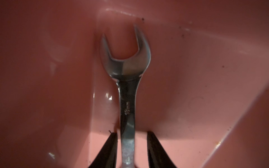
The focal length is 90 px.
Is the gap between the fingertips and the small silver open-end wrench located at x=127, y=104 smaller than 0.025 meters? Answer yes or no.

No

